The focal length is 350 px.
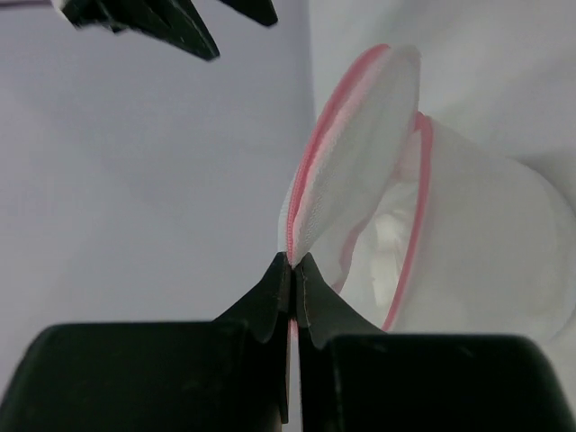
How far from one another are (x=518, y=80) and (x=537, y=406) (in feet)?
1.00

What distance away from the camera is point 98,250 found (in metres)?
0.64

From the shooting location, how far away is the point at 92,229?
0.64 m

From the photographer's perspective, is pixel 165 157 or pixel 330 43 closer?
pixel 330 43

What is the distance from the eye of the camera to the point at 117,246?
65.2 centimetres

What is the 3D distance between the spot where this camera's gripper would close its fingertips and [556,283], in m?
0.20

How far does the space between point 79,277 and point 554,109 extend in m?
0.72

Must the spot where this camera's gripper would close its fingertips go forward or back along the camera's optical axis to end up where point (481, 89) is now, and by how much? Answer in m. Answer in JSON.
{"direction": "forward", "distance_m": 0.148}

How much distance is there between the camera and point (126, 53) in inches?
25.27

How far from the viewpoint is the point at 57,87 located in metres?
0.61

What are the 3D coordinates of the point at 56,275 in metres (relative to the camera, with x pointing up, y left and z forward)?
(-0.106, 0.424, 0.624)

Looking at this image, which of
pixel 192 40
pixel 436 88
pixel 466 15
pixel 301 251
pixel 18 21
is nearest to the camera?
pixel 301 251

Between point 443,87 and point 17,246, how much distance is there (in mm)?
701

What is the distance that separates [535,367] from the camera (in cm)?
3.1

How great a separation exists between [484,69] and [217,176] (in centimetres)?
51.2

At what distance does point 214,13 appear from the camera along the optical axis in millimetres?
683

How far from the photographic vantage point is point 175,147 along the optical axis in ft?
2.21

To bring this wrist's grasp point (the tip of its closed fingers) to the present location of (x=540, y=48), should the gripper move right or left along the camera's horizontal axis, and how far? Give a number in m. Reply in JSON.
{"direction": "right", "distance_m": 0.175}

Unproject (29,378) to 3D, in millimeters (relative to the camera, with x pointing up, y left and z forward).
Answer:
(-15, 24, 31)

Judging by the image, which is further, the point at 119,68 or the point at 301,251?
the point at 119,68

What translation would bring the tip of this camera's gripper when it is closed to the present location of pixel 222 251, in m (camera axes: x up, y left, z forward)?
(-0.051, 0.141, 0.557)

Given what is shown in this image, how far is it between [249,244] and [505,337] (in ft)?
2.29

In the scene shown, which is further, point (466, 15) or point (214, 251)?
point (214, 251)

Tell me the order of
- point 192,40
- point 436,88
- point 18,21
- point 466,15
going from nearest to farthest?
point 192,40, point 466,15, point 436,88, point 18,21

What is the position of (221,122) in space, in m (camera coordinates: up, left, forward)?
(0.185, 0.140, 0.695)

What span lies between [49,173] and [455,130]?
648 mm

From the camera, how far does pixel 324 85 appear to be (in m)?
0.64
